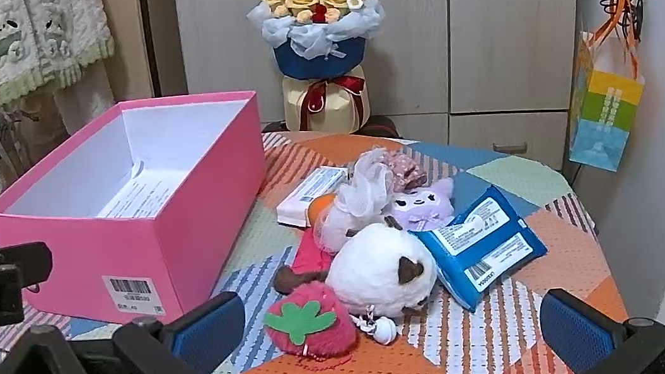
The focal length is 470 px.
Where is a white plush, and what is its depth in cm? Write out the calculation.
Location: (365, 283)
Opposite edges: (344, 304), (420, 242)
Apparent span = √((420 - 344)² + (304 - 242)²) = 98 px
Real span ≈ 7.2 cm
Distance from the camera = focal length × real span / apparent span = 470 × 7.2 / 98 = 34.5 cm
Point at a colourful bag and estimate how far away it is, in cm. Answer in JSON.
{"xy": [606, 69], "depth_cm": 77.1}
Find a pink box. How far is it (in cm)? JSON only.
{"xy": [144, 249], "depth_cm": 30.3}
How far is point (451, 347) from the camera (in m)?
0.335
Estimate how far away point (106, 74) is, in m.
1.220
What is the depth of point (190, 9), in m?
1.069
